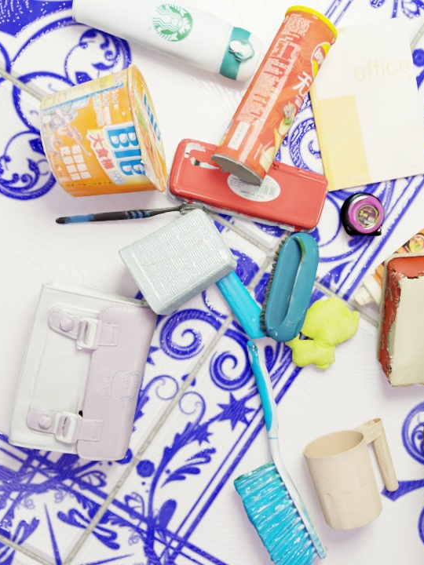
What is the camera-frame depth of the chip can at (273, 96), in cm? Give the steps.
Opposite edges: (319, 12), (234, 176)
Real size across the line of sight ≈ 22.4 cm
Size in the image = √((319 − 234)² + (176 − 12)²) = 185 px
Focal length ≈ 720 px
Distance = focal length × real size ÷ size in the image = 720 × 22.4 ÷ 185 = 87.2 cm
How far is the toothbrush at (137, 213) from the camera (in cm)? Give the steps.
Opposite edges: (55, 222), (201, 207)
Real size across the line of sight ≈ 18.4 cm
Size in the image = √((201 − 55)² + (222 − 207)²) = 147 px
Distance = focal length × real size ÷ size in the image = 720 × 18.4 ÷ 147 = 90.1 cm
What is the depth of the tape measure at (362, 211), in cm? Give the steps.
Opposite edges: (340, 214), (384, 214)
Real size across the line of sight ≈ 5.9 cm
Size in the image = 384 − 340 = 44 px
Distance = focal length × real size ÷ size in the image = 720 × 5.9 ÷ 44 = 96.5 cm
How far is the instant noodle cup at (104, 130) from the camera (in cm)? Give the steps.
Opposite edges: (130, 65), (162, 191)
Real size across the line of sight ≈ 15.2 cm
Size in the image = √((162 − 130)² + (191 − 65)²) = 130 px
Distance = focal length × real size ÷ size in the image = 720 × 15.2 ÷ 130 = 84.2 cm
